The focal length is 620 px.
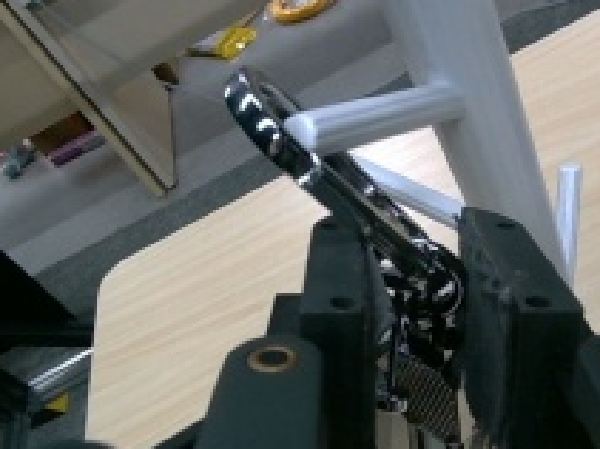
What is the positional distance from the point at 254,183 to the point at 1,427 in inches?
30.61

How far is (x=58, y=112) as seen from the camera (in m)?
1.566

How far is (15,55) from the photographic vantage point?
1465mm

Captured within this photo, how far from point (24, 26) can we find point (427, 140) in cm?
127.7

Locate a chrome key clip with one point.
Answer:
(345, 180)

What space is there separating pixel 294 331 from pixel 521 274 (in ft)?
0.104

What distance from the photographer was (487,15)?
4.51 inches

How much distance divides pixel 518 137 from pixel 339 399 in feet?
0.254

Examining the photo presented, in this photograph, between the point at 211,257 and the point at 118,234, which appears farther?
the point at 118,234

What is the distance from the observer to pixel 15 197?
7.029 feet

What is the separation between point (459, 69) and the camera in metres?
0.117

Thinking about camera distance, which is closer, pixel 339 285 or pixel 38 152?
pixel 339 285

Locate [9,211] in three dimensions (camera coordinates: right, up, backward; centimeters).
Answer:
(-93.2, 4.2, -210.2)

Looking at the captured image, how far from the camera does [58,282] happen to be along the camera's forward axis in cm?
172.3

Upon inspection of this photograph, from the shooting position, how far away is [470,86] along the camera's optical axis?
0.119 meters

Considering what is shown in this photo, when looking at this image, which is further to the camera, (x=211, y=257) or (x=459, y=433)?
(x=211, y=257)

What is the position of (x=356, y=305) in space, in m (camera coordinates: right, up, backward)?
(0.007, -0.010, -0.077)

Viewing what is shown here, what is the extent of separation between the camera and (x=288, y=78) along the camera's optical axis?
1891 mm
